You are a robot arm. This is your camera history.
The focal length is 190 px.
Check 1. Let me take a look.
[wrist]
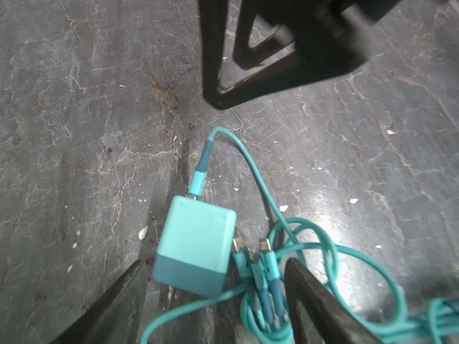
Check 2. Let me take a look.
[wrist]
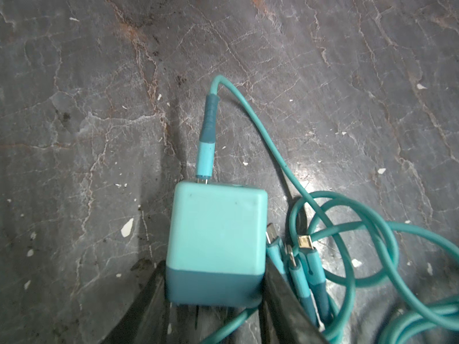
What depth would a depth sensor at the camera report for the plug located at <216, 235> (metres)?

about 0.077 m

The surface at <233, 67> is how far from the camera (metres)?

about 0.132 m

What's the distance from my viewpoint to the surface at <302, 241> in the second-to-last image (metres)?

about 0.145 m

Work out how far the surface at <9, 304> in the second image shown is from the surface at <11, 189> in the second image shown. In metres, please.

about 0.052 m

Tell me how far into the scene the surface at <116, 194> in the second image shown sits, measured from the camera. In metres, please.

about 0.103 m

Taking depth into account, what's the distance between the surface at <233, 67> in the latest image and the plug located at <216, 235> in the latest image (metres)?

about 0.107 m

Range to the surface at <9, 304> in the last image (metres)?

about 0.086 m

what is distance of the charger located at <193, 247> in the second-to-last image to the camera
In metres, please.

about 0.111 m

